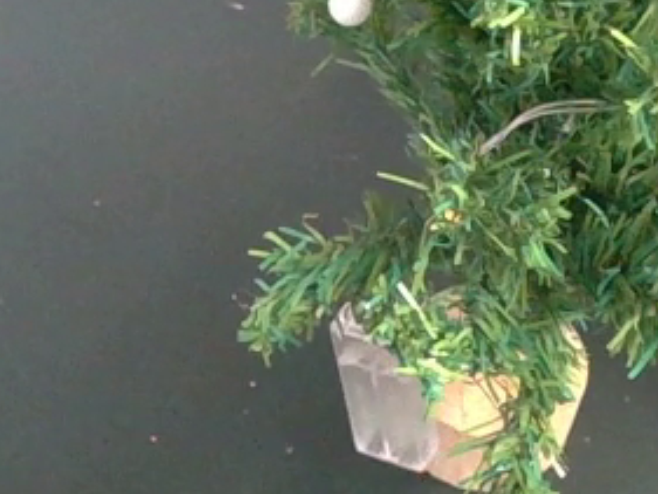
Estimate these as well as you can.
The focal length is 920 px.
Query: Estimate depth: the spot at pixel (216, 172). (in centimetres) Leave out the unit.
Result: 60.1
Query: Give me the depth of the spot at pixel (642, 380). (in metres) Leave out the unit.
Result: 0.497
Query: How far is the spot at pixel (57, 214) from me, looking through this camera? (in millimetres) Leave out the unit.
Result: 574
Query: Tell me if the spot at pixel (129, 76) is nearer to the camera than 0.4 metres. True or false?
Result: False.
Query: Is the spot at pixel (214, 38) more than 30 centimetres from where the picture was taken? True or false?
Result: True.
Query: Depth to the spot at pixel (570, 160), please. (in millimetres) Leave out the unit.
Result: 281
